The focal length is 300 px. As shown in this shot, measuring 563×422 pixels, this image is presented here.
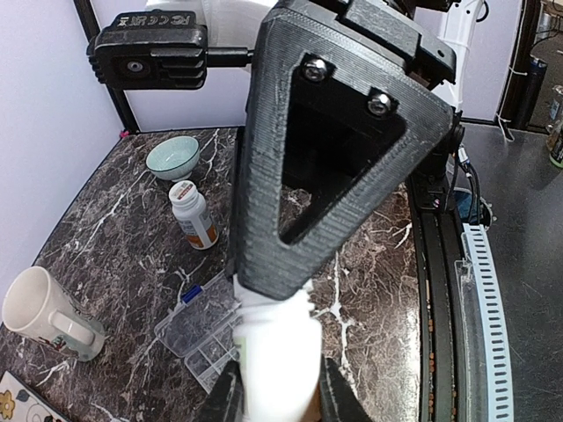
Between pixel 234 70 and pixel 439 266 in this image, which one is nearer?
pixel 439 266

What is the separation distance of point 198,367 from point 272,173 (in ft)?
1.123

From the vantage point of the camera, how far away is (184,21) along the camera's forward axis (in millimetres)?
99

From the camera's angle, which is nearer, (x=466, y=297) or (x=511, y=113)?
(x=466, y=297)

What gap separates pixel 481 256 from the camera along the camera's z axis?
14.75 inches

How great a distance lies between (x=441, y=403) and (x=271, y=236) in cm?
34.1

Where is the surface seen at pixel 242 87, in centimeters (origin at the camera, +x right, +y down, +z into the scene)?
(-7.7, -30.1, 68.6)

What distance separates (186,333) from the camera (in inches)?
14.58

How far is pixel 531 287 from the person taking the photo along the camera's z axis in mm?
322

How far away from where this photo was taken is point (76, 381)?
1.064ft

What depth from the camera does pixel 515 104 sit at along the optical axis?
52.8cm

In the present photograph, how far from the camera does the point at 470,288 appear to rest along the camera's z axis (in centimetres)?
34.6

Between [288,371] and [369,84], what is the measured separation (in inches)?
3.24

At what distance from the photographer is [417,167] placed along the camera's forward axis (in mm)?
483

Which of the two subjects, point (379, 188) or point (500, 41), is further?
point (500, 41)

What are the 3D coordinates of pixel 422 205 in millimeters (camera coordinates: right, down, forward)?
(240, -11, 450)

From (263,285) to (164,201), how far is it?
51.8cm

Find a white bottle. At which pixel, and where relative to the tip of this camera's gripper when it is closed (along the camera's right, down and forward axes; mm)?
(277, 347), offset (-2, -17, -15)
